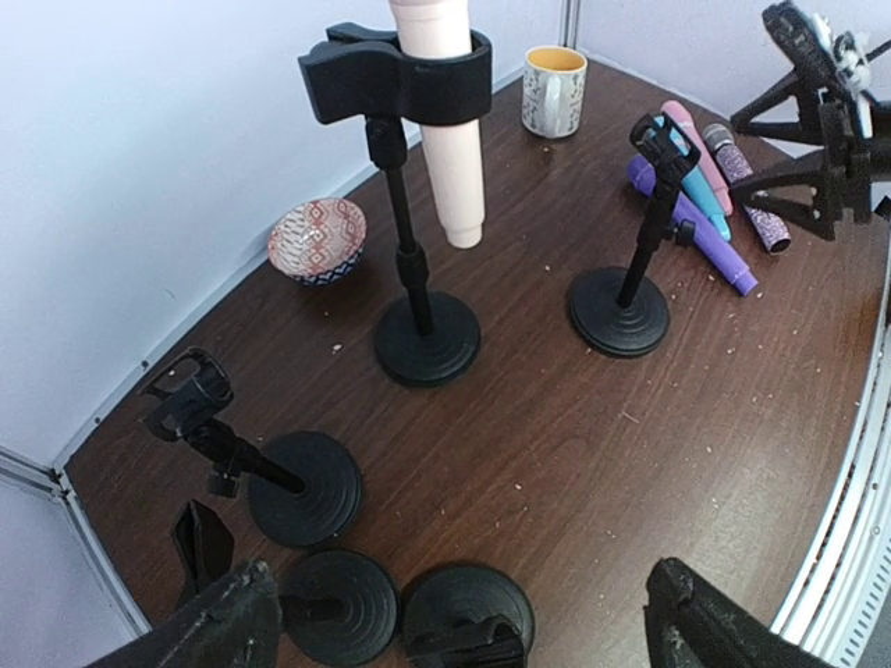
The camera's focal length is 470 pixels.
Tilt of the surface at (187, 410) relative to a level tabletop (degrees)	65
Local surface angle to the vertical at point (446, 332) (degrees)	87
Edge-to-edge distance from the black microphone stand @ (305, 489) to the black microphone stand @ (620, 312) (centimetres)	26
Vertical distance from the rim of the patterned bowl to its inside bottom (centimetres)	4
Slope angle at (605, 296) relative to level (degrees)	6
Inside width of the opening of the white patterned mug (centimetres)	8
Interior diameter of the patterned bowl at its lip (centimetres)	11
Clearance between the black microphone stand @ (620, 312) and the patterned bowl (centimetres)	22
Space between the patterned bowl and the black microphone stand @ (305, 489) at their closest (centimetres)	16
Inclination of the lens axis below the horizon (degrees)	59
